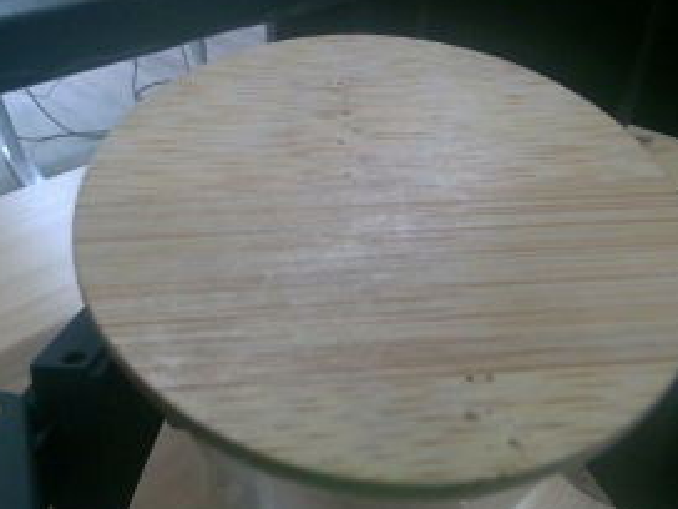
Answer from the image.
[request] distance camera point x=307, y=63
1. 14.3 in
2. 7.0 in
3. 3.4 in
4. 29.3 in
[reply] 3.
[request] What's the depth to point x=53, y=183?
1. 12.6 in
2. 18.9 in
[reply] 2.
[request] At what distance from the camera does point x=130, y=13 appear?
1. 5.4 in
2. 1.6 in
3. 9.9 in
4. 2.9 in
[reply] 1.
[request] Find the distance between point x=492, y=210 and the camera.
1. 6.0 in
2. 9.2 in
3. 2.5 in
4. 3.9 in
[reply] 3.
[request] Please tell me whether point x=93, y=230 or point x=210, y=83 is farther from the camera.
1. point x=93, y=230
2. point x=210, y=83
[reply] 2.
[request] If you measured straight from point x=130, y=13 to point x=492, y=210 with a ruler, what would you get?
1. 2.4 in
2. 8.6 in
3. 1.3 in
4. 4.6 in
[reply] 4.
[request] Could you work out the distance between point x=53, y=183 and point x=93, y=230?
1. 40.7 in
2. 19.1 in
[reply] 2.
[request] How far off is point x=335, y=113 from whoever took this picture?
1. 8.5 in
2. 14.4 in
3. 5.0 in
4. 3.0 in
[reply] 4.
